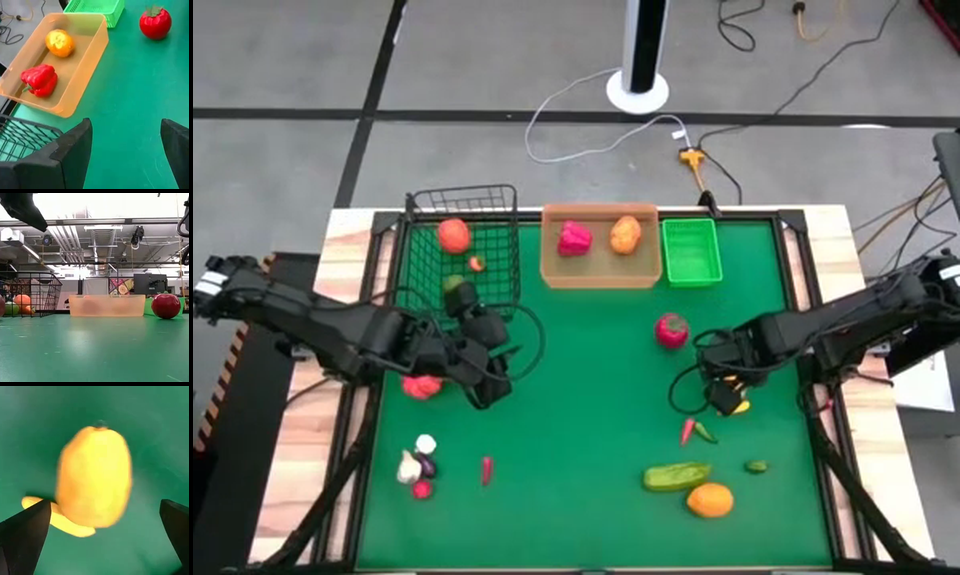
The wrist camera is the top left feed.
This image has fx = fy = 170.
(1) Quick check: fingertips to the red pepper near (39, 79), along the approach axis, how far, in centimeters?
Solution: Roughly 25.9 centimeters.
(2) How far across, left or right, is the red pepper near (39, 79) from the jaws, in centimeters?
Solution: It comes to 16.7 centimeters to the left.
